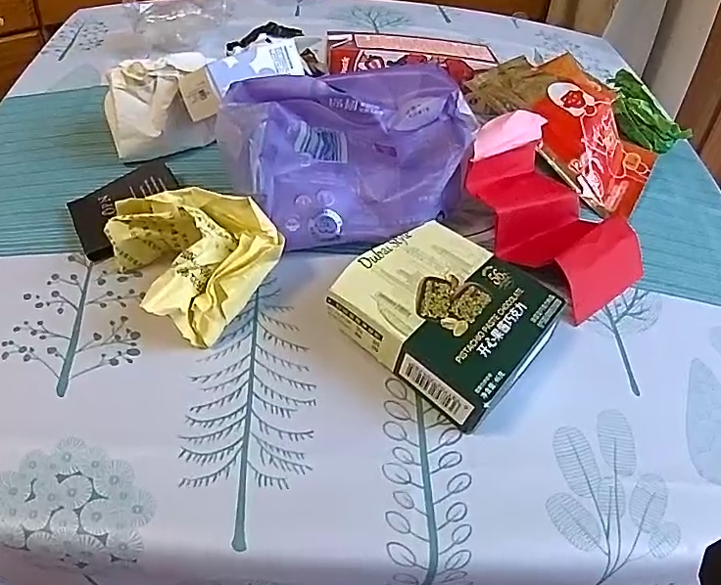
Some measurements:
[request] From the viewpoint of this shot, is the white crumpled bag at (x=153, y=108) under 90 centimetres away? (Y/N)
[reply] Y.
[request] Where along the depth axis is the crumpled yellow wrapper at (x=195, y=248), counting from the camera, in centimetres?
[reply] 27.7
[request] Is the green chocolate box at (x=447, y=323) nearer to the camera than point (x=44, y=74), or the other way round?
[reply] green chocolate box at (x=447, y=323)
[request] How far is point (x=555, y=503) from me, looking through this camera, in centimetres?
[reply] 24.2
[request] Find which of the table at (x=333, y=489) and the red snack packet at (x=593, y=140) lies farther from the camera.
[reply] red snack packet
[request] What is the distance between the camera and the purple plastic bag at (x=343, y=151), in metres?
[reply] 0.334
